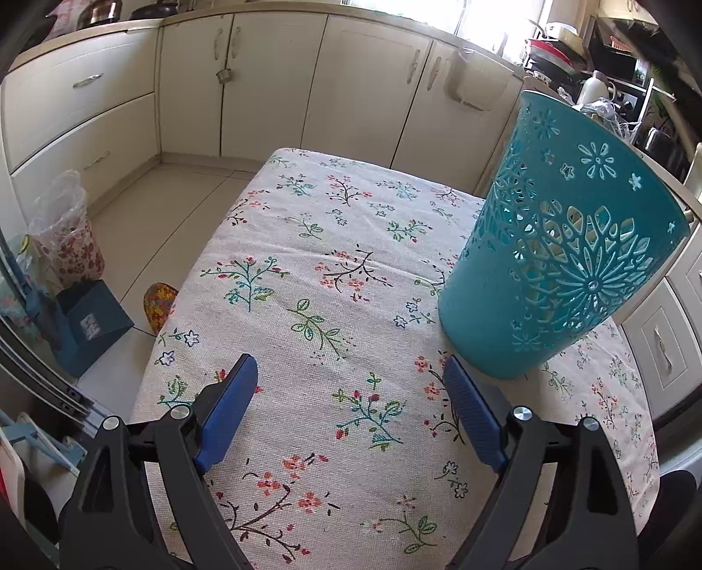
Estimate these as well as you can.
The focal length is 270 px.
How much distance separates the camera from the tabletop located at (307, 272), in inches? Just the number.
7.2

Not the pixel distance, the real one: how far is the spot at pixel (185, 408) from the tabletop located at (307, 272), in inches? Just the number.
5.0

How far is the spot at pixel (519, 471) from me, looking through this camera, in inches? Just the number.
1.8

